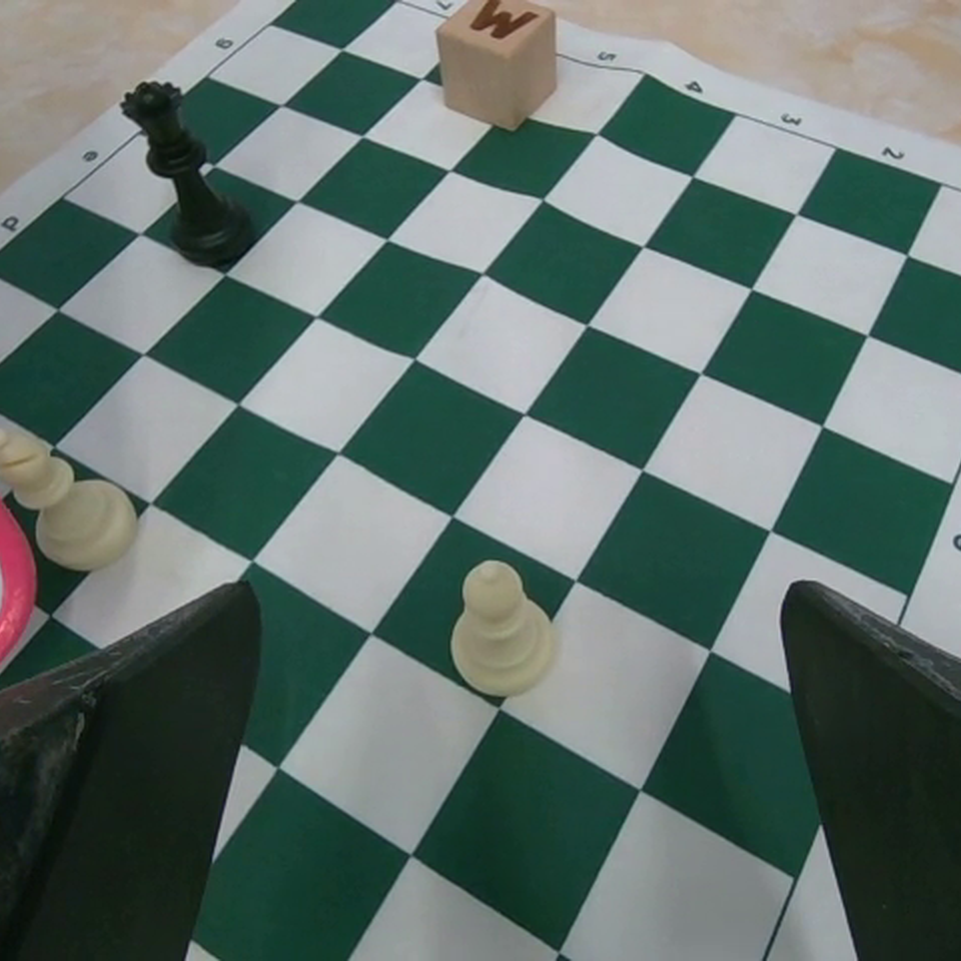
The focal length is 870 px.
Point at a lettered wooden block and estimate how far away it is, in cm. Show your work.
Pixel: (495, 41)
Edges: (441, 65), (555, 65)
Apparent span = 555 - 441 = 114 px
Physical span ≈ 4.0 cm
Distance = focal length * physical span / apparent span = 870 * 4.0 / 114 = 30.5 cm
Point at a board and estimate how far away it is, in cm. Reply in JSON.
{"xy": [649, 349], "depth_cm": 25.4}
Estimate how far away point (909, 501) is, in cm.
22.8
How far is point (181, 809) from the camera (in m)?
0.112
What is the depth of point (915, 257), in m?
0.271
